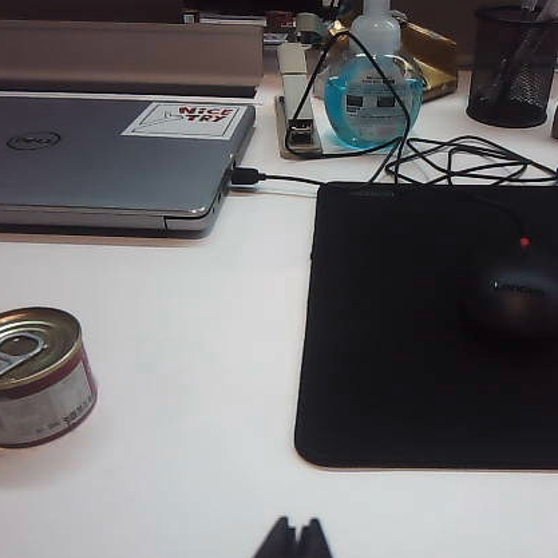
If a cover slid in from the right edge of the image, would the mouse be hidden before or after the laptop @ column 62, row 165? before
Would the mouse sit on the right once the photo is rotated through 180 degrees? no
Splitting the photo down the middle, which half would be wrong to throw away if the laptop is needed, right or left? left
